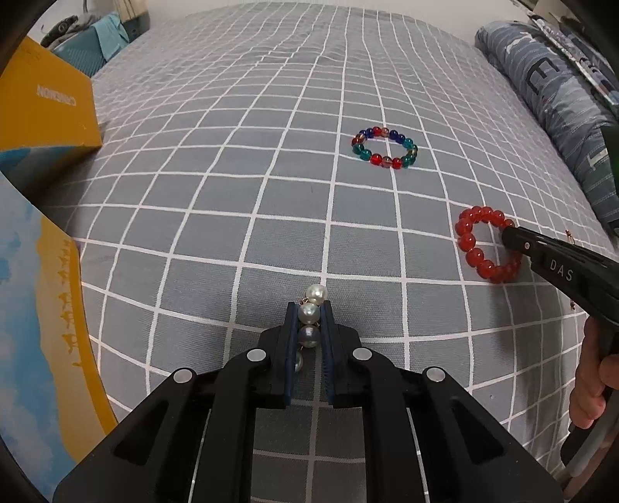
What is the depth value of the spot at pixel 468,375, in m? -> It's roughly 0.113m from the lens.
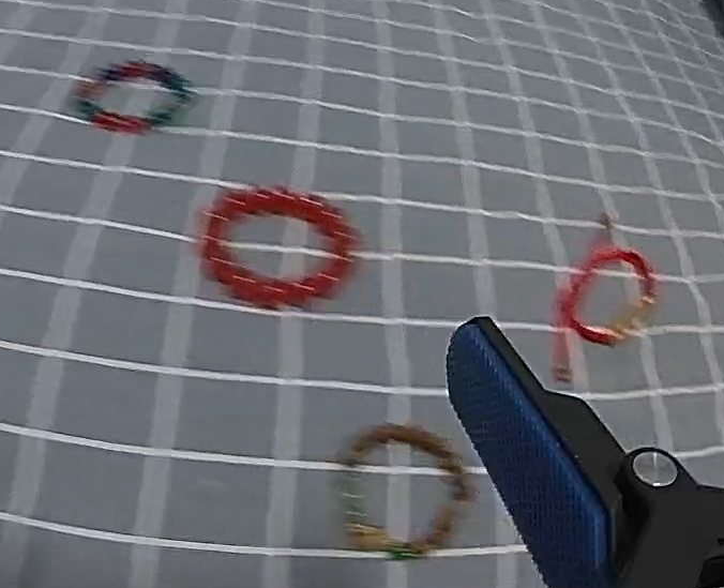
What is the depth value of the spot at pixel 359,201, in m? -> It's roughly 0.356m from the lens.
